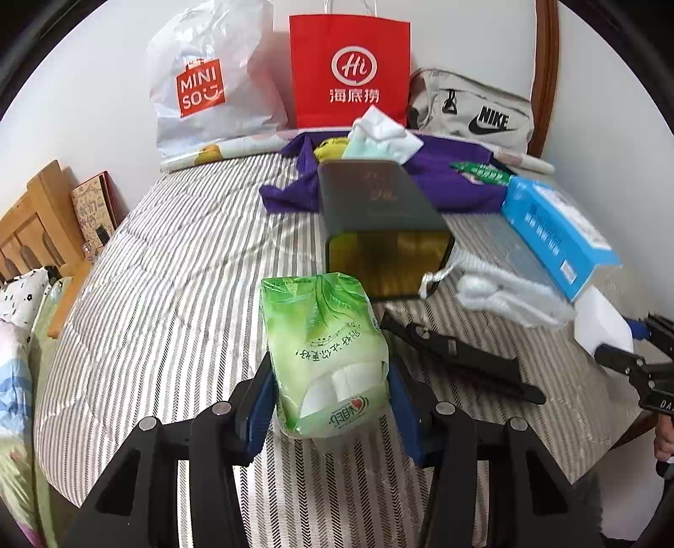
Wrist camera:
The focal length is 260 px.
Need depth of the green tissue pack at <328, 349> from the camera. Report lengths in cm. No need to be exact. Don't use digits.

Ten centimetres

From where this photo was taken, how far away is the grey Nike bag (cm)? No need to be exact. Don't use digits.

Thirty-nine centimetres

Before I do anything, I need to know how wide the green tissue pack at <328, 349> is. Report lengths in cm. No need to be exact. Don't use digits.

Five centimetres

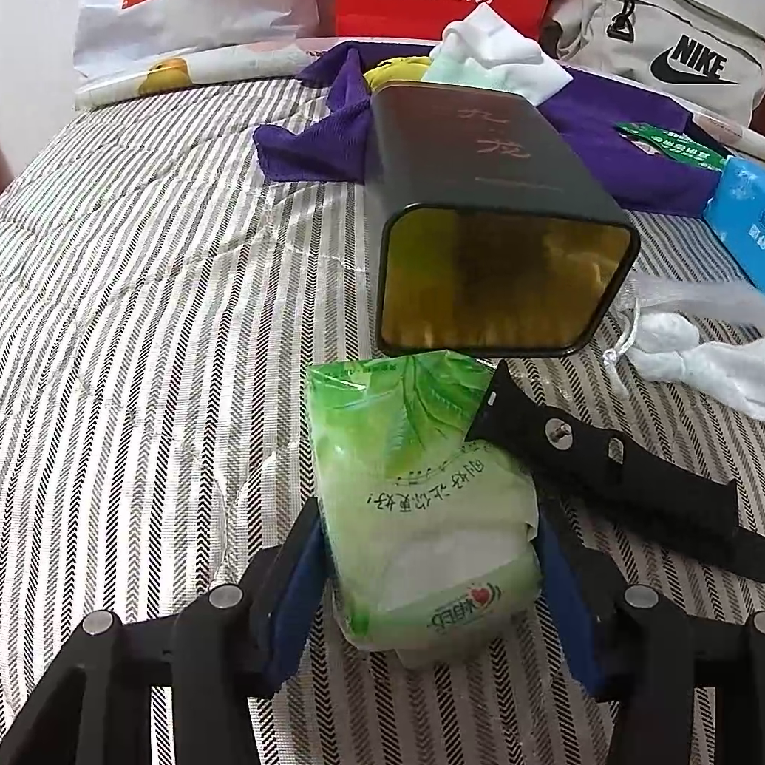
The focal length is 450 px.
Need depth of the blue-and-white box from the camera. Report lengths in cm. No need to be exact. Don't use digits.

Twenty-one centimetres

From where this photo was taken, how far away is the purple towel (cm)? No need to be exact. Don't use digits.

Thirty-five centimetres

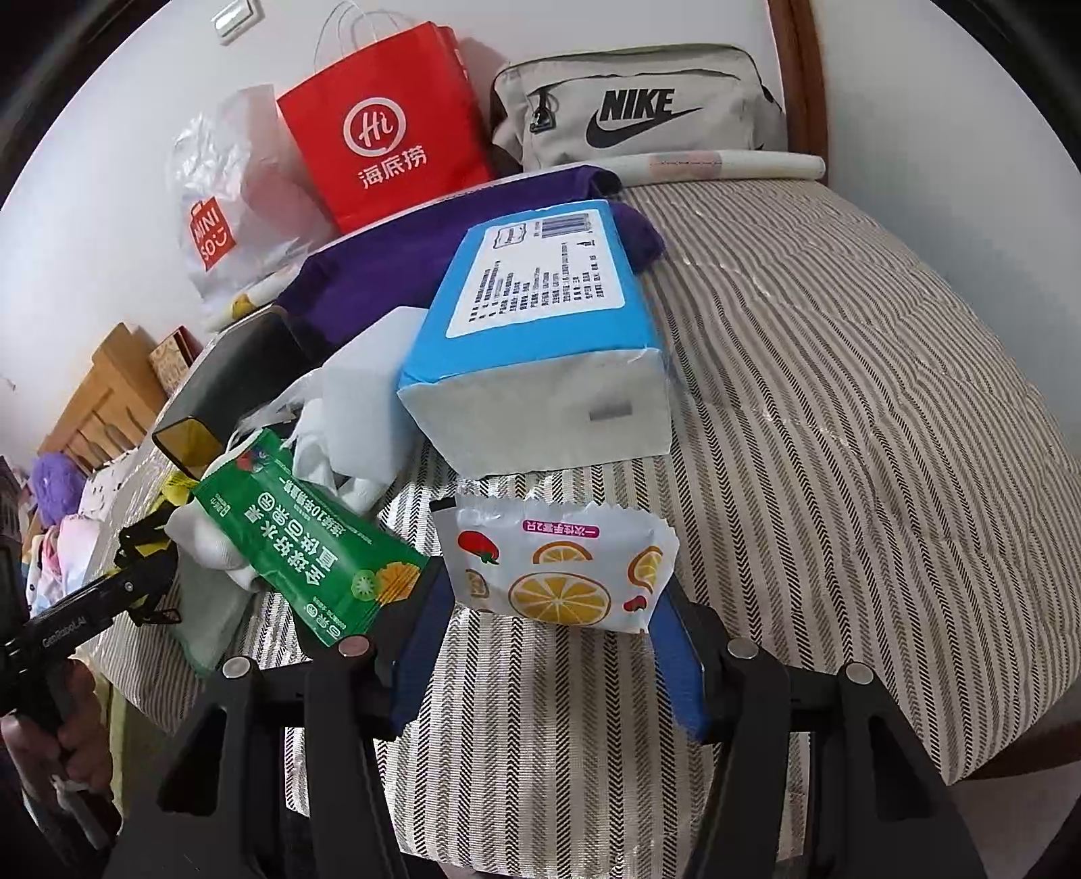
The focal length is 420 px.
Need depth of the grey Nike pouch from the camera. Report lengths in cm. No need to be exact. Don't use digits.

Thirty-four centimetres

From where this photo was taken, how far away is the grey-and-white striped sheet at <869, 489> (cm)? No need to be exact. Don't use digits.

Thirteen centimetres

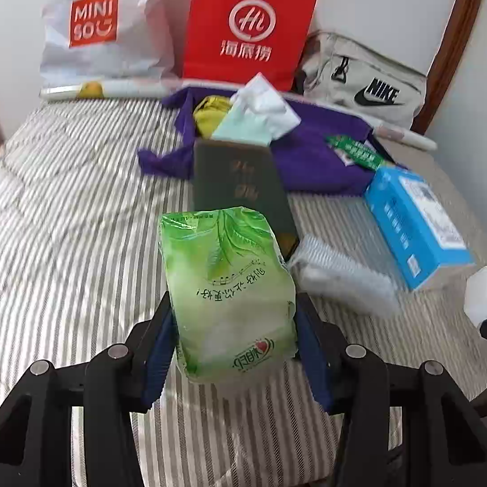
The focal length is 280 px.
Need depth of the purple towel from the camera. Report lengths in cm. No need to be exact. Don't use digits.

Thirty-one centimetres

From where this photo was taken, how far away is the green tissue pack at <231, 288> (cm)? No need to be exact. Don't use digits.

Ten centimetres

